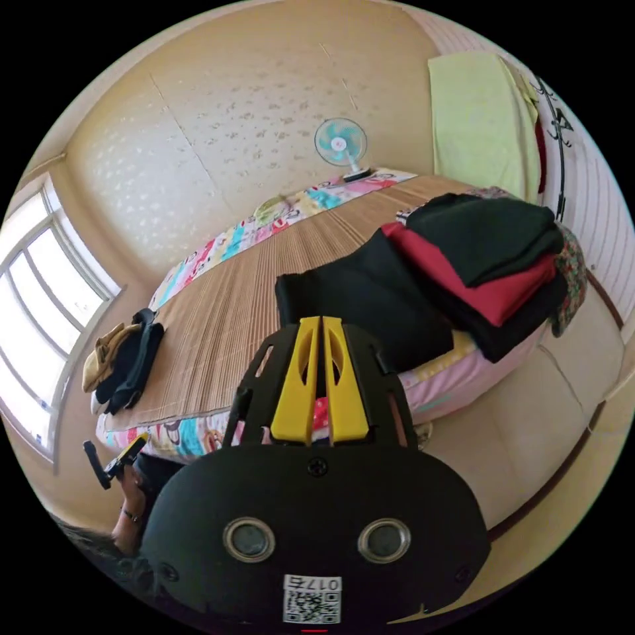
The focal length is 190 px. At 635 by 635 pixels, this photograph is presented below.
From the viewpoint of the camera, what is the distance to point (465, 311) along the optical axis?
0.886 feet

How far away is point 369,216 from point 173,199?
1773mm

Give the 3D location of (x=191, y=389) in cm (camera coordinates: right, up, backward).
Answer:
(-36.1, -18.2, -43.7)

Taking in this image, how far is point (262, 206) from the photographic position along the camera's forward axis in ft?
4.28

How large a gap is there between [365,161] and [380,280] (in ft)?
5.63

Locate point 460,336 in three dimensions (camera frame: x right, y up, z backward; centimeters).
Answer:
(24.5, -2.0, -26.6)

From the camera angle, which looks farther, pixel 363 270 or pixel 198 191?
pixel 198 191

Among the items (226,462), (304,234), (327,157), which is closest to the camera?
(226,462)

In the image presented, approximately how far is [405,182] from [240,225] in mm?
1335

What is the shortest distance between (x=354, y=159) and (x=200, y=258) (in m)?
1.50

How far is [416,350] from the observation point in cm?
24.3

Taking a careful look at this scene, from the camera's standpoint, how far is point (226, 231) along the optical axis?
57.95 inches

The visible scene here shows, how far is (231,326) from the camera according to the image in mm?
549

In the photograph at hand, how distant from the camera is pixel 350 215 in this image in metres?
0.76

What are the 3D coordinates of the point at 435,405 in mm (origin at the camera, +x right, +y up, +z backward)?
(201, -138, -263)

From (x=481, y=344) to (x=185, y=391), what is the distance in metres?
0.70

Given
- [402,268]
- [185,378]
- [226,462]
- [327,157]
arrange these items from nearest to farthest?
1. [226,462]
2. [402,268]
3. [185,378]
4. [327,157]

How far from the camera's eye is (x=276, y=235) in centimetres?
91.1

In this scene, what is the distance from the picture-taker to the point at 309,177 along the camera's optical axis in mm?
1357

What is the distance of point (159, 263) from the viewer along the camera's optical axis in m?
1.51

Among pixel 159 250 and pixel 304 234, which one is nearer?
pixel 304 234

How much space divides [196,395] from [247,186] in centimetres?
169.5

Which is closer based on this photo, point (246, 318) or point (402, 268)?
point (402, 268)
